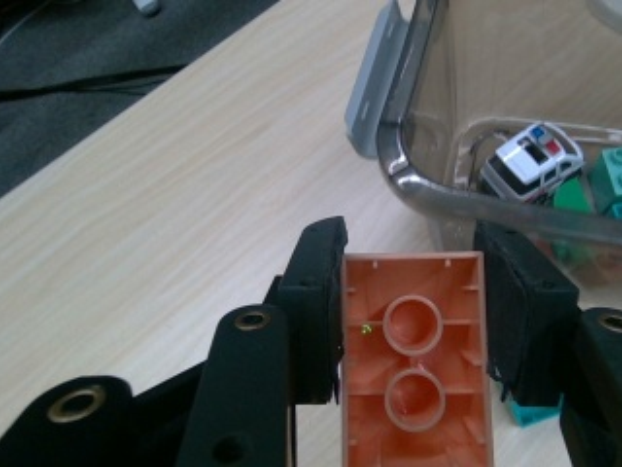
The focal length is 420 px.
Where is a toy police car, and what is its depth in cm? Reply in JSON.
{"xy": [537, 160], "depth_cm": 25.1}
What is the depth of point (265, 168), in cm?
32.8
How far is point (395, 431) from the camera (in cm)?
8.8
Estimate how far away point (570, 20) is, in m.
0.343
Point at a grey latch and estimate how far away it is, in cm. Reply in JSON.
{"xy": [366, 106], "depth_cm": 19.3}
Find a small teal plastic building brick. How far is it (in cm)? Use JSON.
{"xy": [621, 178], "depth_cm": 24.4}
